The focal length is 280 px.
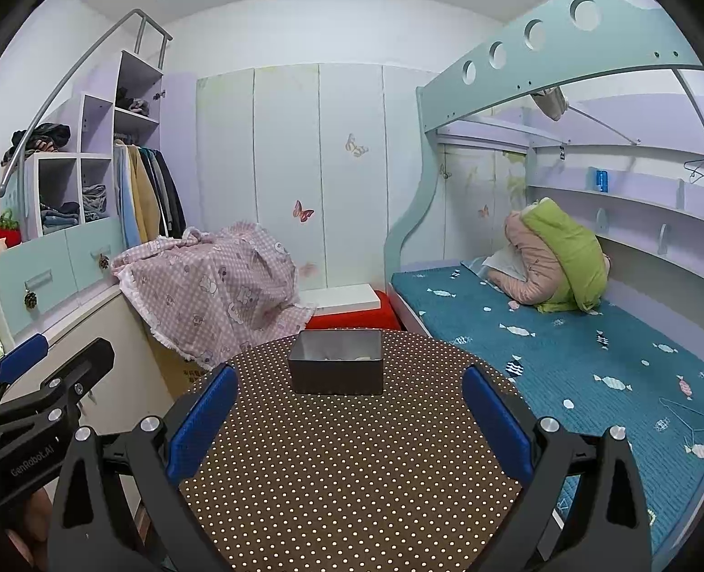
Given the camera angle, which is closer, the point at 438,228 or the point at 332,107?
the point at 332,107

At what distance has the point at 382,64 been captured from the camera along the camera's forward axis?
1351 mm

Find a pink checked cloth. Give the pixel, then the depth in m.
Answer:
[214,292], 0.907 m

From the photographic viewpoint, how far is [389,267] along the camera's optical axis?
1772mm

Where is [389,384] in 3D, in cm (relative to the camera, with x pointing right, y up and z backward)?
(6.1, -15.9, -42.9)

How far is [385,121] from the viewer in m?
1.486

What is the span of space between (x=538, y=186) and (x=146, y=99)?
106.34 inches

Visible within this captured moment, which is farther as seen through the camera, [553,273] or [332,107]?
[332,107]

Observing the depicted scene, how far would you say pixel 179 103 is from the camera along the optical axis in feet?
3.852

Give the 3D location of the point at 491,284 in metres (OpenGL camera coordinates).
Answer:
(0.825, 0.008, -1.518)

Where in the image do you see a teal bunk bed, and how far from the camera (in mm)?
(553, 355), 831 mm

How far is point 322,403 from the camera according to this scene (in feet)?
1.300

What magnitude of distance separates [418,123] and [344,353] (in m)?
1.630

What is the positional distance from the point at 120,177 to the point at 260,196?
0.839 m

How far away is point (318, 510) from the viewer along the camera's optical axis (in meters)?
0.226

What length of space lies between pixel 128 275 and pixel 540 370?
1596 millimetres

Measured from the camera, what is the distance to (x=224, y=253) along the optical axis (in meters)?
1.004

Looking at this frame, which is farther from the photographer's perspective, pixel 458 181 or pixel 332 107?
pixel 458 181

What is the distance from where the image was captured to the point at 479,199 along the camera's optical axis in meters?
1.718
